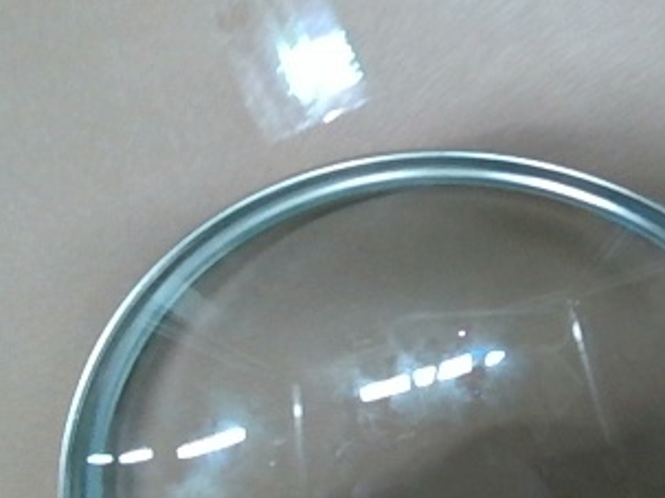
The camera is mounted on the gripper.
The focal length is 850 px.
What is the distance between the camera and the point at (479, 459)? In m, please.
0.177 m
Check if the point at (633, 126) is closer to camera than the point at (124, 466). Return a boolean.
true
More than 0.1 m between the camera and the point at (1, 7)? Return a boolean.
true
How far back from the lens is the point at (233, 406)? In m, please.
0.188 m
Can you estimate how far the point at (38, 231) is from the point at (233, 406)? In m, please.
0.057 m
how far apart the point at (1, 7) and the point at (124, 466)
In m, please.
0.100 m
